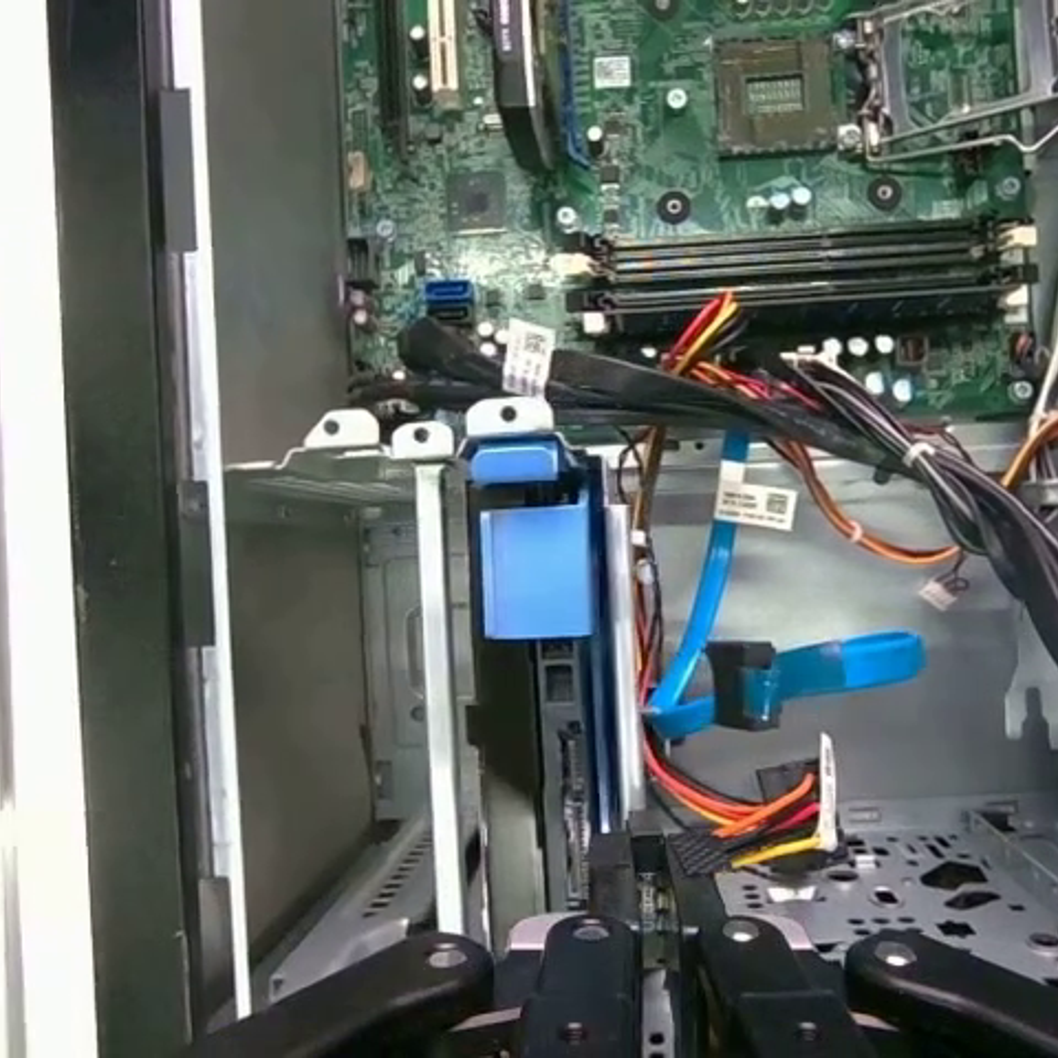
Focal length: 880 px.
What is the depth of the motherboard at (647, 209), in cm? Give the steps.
Physical size ≈ 24.4 cm
Edge pixels: (347, 209), (1028, 209)
Size in pixels = 1028 − 347 = 681 px
Depth = focal length × physical size ÷ size in pixels = 880 × 24.4 ÷ 681 = 31.5 cm
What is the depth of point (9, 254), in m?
0.347
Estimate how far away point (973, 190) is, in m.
0.307
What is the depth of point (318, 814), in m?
0.259
